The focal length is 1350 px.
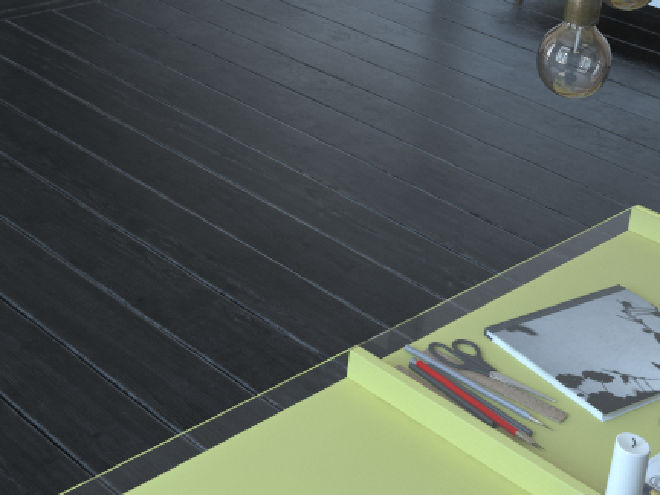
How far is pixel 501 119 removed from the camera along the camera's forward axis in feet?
11.8

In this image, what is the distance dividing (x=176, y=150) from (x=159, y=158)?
0.20ft

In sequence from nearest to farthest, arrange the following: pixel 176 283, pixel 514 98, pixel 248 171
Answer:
pixel 176 283
pixel 248 171
pixel 514 98

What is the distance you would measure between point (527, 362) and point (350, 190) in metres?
6.47

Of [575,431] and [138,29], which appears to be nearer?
[138,29]

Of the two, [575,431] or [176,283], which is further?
[575,431]

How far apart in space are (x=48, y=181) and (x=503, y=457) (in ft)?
23.7

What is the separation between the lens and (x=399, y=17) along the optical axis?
168 inches

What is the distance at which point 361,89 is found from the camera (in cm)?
368

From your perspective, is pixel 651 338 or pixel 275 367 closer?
pixel 275 367

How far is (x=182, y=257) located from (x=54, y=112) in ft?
2.52

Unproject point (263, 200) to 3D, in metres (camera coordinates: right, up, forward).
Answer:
(-0.15, 0.10, 3.03)

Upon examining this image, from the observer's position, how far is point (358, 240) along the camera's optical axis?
9.58 ft

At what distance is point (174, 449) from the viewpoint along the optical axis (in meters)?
8.91

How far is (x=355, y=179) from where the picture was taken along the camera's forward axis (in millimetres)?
3180

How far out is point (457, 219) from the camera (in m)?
3.06

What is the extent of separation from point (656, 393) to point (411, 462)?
1.71 metres

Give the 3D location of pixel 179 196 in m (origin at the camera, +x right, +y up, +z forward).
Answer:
(-0.33, 0.11, 3.00)

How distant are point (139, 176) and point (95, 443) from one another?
0.96 m

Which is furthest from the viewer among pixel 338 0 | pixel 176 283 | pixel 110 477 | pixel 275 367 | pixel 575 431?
pixel 575 431

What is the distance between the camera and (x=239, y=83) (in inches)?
143

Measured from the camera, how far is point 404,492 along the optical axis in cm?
981

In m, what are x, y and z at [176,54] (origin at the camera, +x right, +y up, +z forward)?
(-0.43, 0.54, 3.77)
